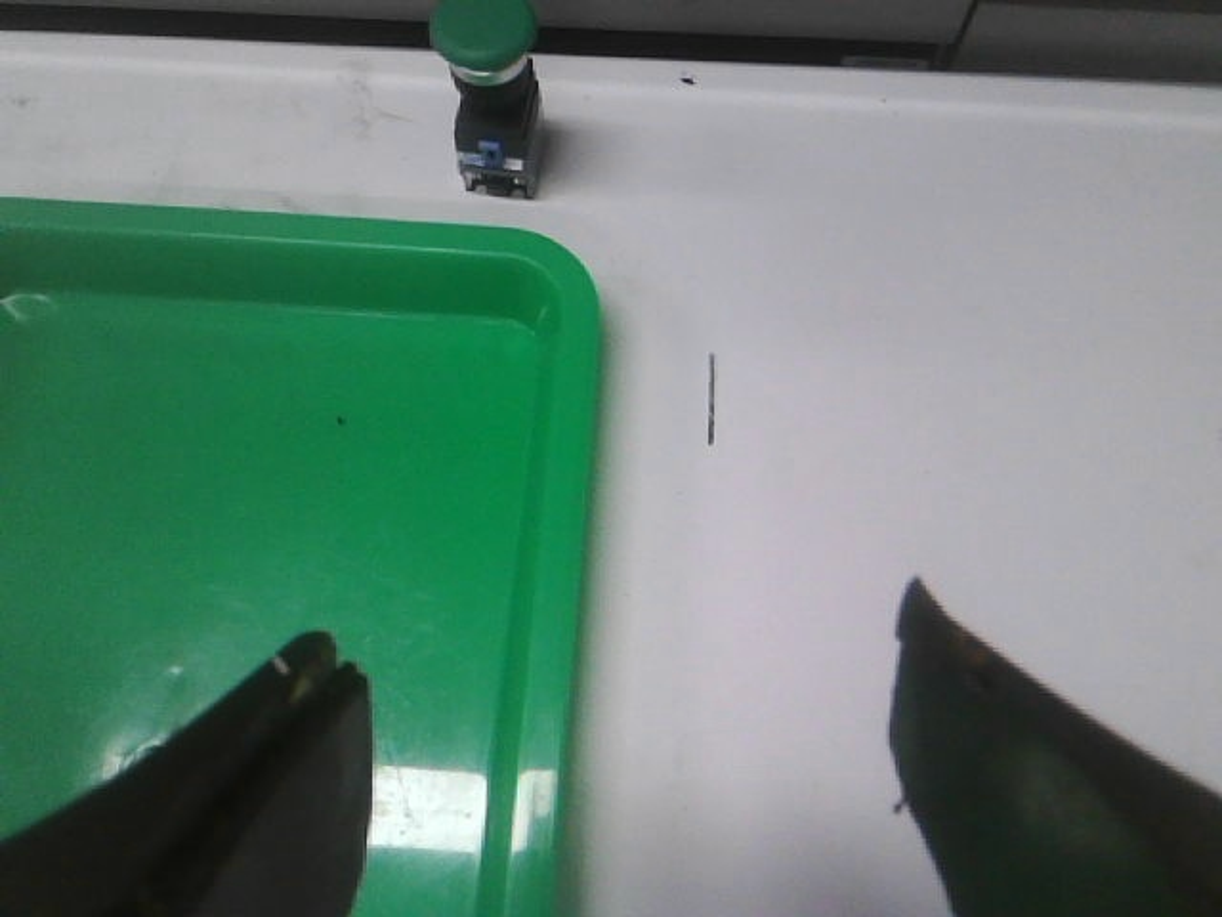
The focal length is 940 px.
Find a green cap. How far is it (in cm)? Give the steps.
Location: (472, 33)
Edge pixels: (430, 35), (535, 35)
Span in pixels = 535 - 430 = 105 px
Physical span ≈ 3.6 cm
Distance from the camera = focal length * physical span / span in pixels = 940 * 3.6 / 105 = 32.2 cm
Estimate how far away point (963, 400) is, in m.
0.350
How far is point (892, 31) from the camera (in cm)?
41.1
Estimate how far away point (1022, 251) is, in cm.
37.7
